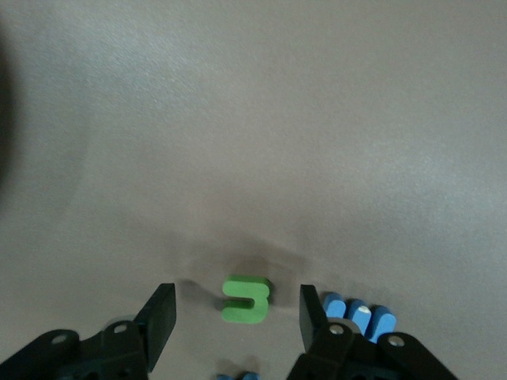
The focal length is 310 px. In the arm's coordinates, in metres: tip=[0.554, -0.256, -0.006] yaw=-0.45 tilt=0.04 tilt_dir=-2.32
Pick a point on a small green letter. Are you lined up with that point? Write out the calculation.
Small green letter: at (250, 310)
Going straight down, the gripper lands at: (236, 309)
Error right in the image: about 0.008 m
Error up in the image: about 0.003 m
Image right, in the arm's axes = (cos(yaw), sin(yaw)) = (cos(-0.45), sin(-0.45)) = (0.900, -0.435)
Image up, in the arm's axes = (-sin(yaw), cos(yaw)) = (0.435, 0.900)
Move = error right * image right + error up * image up = 0.008 * (0.900, -0.435) + 0.003 * (0.435, 0.900) = (0.009, -0.001) m
Target = tip + move = (0.554, -0.256) + (0.009, -0.001) = (0.563, -0.257) m
Length of the move = sqrt(0.009^2 + (-0.001)^2) = 0.009 m
Lined up (within 0.02 m)? 0.009 < 0.02, so yes
